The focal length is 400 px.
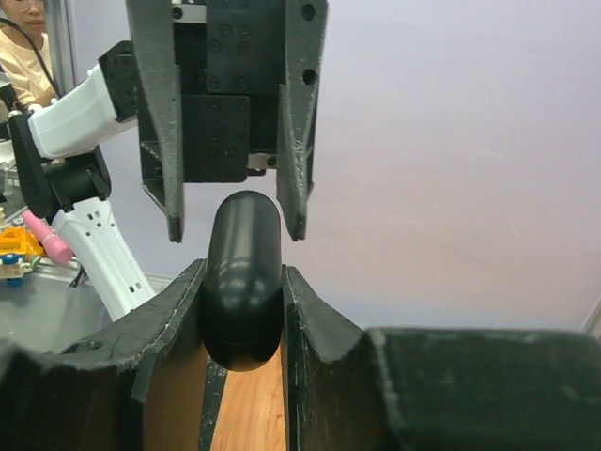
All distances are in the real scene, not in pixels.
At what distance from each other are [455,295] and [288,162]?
2.397ft

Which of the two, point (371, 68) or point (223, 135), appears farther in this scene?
point (371, 68)

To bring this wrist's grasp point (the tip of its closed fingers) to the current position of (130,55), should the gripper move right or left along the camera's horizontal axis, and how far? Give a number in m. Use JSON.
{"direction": "left", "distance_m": 0.115}

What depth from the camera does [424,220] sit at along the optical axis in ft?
2.464

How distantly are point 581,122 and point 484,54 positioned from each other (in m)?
0.195

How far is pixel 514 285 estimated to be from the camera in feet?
2.652

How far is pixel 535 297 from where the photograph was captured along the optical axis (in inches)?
32.23

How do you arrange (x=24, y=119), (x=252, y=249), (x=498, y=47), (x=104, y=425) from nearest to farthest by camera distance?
1. (x=104, y=425)
2. (x=252, y=249)
3. (x=24, y=119)
4. (x=498, y=47)

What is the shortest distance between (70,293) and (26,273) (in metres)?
0.115

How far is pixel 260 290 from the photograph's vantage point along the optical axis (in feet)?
0.357

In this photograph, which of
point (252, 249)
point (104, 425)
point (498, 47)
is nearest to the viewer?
point (104, 425)

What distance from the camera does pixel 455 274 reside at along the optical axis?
2.624 feet

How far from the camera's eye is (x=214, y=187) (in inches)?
28.57

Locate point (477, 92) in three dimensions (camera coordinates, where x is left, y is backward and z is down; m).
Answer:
(-0.274, -0.653, -0.207)

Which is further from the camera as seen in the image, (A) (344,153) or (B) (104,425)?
(A) (344,153)

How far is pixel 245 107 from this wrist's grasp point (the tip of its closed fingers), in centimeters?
10.8

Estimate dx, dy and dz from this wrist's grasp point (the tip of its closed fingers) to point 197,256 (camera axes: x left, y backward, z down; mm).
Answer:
(186, -644, 44)

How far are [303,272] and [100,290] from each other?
41.2 cm

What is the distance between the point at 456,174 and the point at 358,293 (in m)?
0.292

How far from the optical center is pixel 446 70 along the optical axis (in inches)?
25.16

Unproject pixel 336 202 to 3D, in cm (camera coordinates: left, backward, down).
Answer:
(-6.4, -73.9, -4.2)

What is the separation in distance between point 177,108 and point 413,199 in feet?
2.007

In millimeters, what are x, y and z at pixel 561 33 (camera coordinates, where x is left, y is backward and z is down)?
(-375, -615, -278)

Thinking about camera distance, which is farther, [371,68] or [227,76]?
[371,68]

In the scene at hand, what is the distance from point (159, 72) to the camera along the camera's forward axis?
0.593ft

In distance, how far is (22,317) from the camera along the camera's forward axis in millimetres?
663

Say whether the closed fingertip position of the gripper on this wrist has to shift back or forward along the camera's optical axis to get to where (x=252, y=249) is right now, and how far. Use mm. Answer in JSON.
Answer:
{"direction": "back", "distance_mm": 31}
